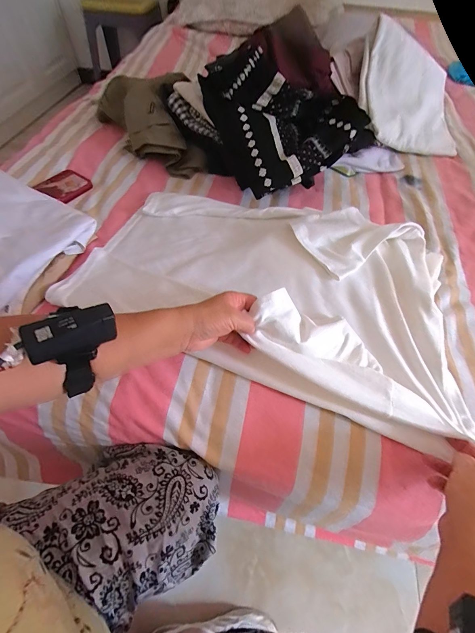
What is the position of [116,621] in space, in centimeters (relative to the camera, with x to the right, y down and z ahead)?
(-13.8, 34.8, 34.2)

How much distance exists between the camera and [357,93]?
0.73 meters

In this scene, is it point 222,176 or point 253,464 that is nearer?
point 253,464

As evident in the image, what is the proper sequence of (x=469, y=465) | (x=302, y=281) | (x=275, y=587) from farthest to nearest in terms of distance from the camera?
1. (x=275, y=587)
2. (x=302, y=281)
3. (x=469, y=465)

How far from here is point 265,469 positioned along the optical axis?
1.192 ft

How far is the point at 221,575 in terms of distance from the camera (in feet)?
2.11

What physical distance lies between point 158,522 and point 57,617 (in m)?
0.14

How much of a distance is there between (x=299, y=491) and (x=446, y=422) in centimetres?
20.0

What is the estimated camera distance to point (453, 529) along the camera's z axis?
25.5cm

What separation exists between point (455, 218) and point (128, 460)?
739 mm

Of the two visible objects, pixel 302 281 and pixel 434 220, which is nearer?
pixel 302 281

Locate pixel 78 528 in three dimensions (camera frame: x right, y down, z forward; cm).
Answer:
(-17.4, 23.2, 32.7)

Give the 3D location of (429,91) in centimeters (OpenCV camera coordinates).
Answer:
(47.2, -55.6, 73.7)

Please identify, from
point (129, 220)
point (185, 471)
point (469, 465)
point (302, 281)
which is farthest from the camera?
point (129, 220)

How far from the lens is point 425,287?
451 millimetres

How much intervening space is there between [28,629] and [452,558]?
1.023ft

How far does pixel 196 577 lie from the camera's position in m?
0.64

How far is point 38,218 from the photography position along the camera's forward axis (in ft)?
1.64

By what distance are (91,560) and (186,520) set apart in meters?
0.10

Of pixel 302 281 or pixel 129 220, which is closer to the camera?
pixel 302 281

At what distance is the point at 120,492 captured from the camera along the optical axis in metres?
0.35

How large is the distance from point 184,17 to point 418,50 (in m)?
0.93

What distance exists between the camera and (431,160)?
2.377 feet
